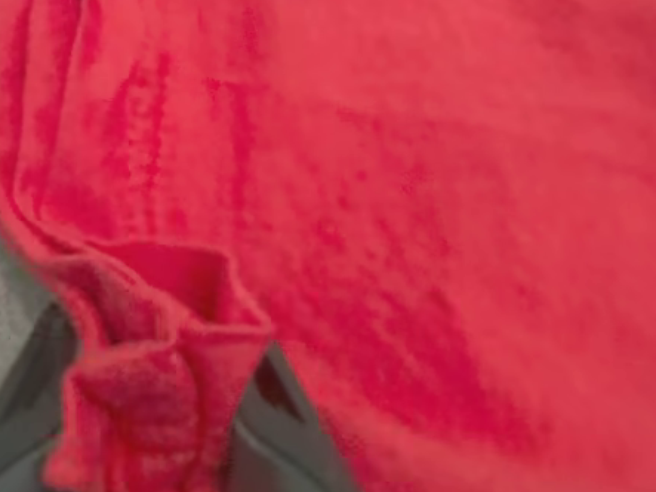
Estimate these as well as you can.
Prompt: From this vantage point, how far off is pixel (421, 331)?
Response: Depth: 10.4 centimetres.

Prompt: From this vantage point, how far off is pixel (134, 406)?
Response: Depth: 8.0 centimetres.

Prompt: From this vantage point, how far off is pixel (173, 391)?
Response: Depth: 8.1 centimetres.

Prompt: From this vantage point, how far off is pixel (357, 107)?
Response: Depth: 11.5 centimetres.

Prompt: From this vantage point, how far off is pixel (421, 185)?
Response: Depth: 11.3 centimetres.

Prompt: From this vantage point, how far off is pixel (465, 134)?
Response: Depth: 11.9 centimetres.

